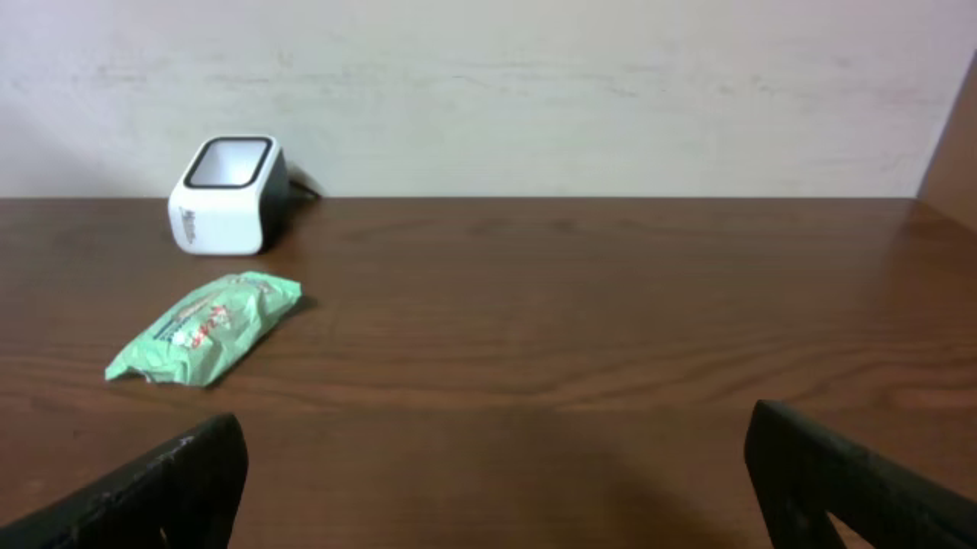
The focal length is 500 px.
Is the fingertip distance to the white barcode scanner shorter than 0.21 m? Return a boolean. false
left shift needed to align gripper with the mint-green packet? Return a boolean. true
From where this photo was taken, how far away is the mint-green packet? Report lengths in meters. around 0.326 m
